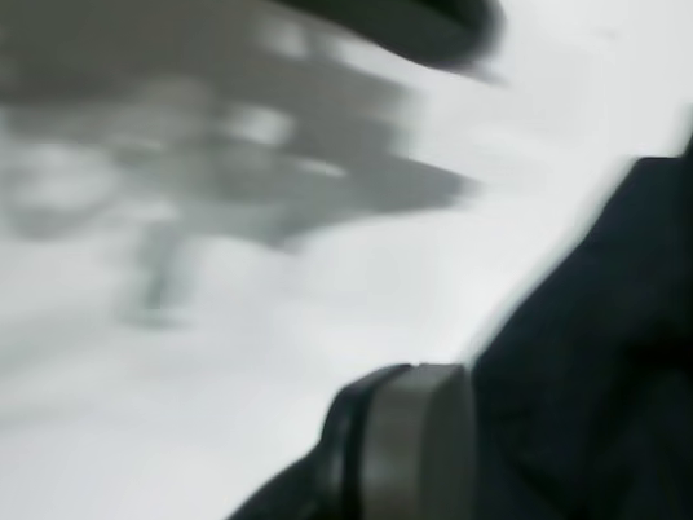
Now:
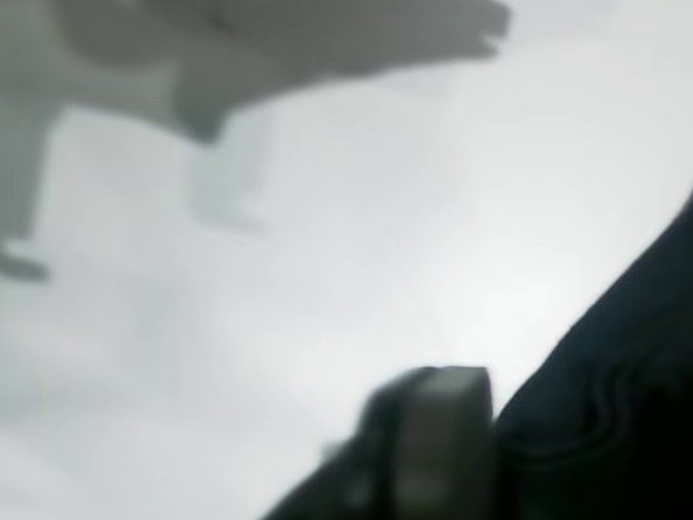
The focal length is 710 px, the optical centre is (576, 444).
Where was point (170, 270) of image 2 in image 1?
[264, 325]
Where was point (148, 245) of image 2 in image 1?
[252, 310]
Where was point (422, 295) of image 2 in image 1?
[415, 340]
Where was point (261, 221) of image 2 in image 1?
[321, 297]
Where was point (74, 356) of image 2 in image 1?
[202, 374]
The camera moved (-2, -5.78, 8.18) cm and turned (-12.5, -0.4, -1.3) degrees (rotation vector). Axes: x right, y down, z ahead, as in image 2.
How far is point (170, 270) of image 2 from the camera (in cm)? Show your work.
Match in image 1: (264, 325)
Lens distortion: small
Without the rotation = (264, 325) rotated by (12.5, 0.4, 1.3) degrees = (255, 150)
Parallax in y = 150 − 270 = -120 px
Pixels from centre = 150 − 444 = -294 px
Depth = (focal length × move down − pixels from centre × move ahead) / parallax = (710 × (-5.78) − (-294) × 8.18) / (-120) = (-4103.8 − (-2404.92)) / (-120) = -1698.88 / (-120) = 14.2 cm
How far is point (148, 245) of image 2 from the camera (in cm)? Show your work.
Match in image 1: (252, 310)
Lens distortion: small
Without the rotation = (252, 310) rotated by (12.5, 0.4, 1.3) degrees = (241, 133)
Parallax in y = 133 − 245 = -112 px
Pixels from centre = 133 − 444 = -311 px
Depth = (focal length × move down − pixels from centre × move ahead) / parallax = (710 × (-5.78) − (-311) × 8.18) / (-112) = (-4103.8 − (-2543.98)) / (-112) = -1559.82 / (-112) = 13.9 cm
